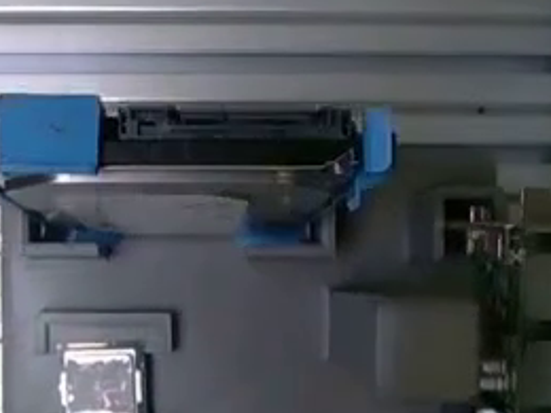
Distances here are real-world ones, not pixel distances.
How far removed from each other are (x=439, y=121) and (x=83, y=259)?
168mm

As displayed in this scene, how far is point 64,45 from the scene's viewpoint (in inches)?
14.65

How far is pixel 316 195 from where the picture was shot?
0.819 ft

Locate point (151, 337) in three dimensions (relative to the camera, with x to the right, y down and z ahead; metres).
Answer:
(-0.053, 0.056, 0.349)

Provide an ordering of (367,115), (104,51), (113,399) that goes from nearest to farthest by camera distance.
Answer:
(367,115), (113,399), (104,51)

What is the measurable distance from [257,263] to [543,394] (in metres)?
0.143

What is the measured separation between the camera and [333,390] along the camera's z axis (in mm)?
363

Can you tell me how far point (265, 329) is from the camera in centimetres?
36.2

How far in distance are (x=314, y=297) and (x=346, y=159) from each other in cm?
15.1

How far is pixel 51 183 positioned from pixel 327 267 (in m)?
0.171

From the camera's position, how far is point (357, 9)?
0.387 metres

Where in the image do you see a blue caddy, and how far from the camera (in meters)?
(166,149), 0.219 meters

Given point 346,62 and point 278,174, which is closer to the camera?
point 278,174

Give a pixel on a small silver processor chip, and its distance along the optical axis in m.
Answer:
(102, 386), 0.342 m

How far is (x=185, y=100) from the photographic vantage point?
0.376 metres

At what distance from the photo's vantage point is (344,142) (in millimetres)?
222

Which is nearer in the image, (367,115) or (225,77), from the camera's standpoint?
(367,115)

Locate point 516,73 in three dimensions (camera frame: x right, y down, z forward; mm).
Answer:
(105, -58, 392)

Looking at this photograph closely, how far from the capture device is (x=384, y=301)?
233 mm
